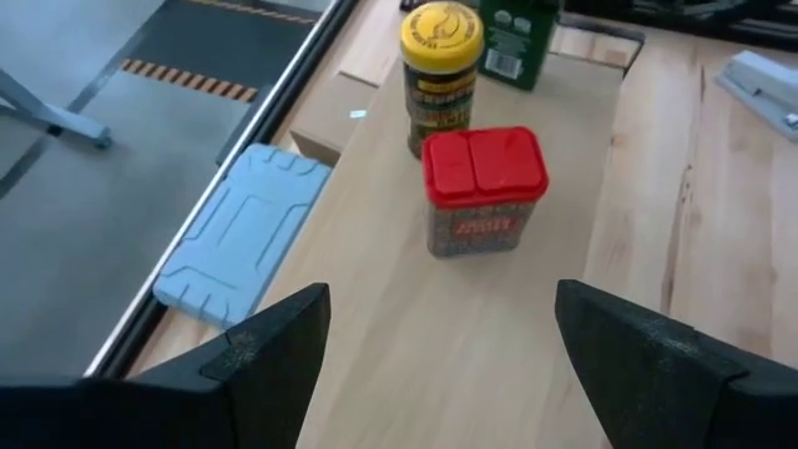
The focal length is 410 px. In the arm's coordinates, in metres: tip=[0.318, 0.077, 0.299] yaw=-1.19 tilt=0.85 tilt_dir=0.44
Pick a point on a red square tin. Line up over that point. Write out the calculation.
Red square tin: pixel (486, 176)
Spot straight below the gripper: (436, 381)
Error right in the image ≈ 0.030 m
Error up in the image ≈ 0.092 m
Image right, in the arm's axes = (cos(yaw), sin(yaw)) = (cos(-1.19), sin(-1.19)) = (0.372, -0.928)
Image up, in the arm's axes = (-sin(yaw), cos(yaw)) = (0.928, 0.372)
Move = error right × image right + error up × image up = 0.030 × (0.372, -0.928) + 0.092 × (0.928, 0.372) = (0.097, 0.006) m
New position = tip + move = (0.318, 0.077) + (0.097, 0.006) = (0.415, 0.083) m
Length of the move = √(0.097² + 0.006²) = 0.097 m
Lined up to begin with (within 0.02 m)? 0.097 ≥ 0.02, so no
